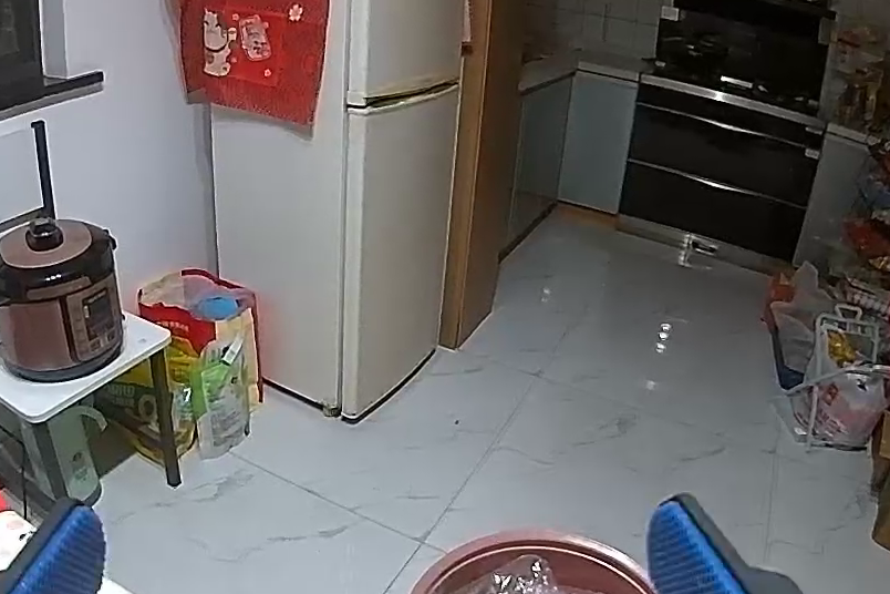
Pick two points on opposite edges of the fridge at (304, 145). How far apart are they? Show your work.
Physical size: about 64.4 cm
Edges: (211, 137), (454, 158)
Size in pixels = sqrt((454 - 211)^2 + (158 - 137)^2) = 244 px
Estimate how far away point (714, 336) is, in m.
2.36
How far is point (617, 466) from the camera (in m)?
1.73
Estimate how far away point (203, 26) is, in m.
1.53
